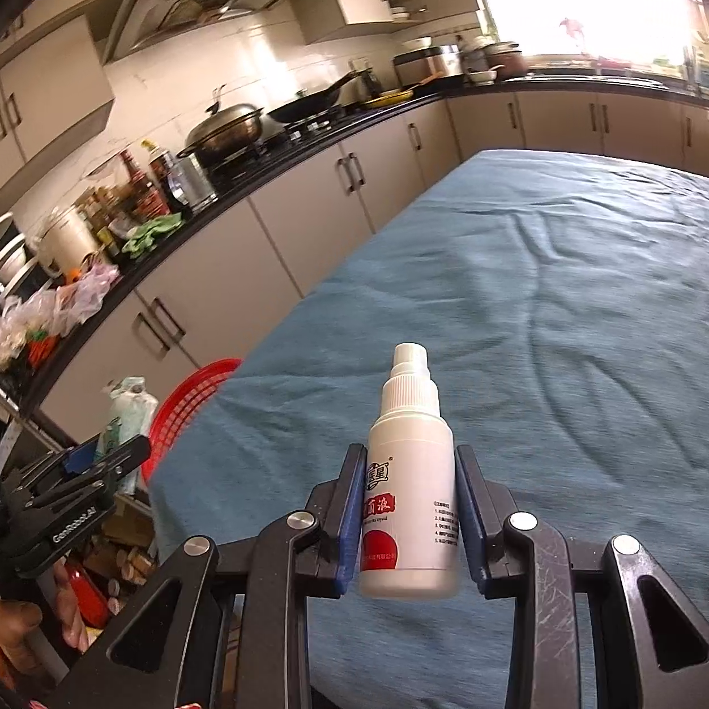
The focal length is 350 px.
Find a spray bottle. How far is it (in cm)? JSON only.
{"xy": [408, 559], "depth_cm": 8.3}
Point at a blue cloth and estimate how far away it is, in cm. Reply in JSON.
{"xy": [644, 342], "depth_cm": 19.6}
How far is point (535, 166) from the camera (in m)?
0.444
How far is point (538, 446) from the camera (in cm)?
17.5
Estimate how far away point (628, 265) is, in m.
0.249
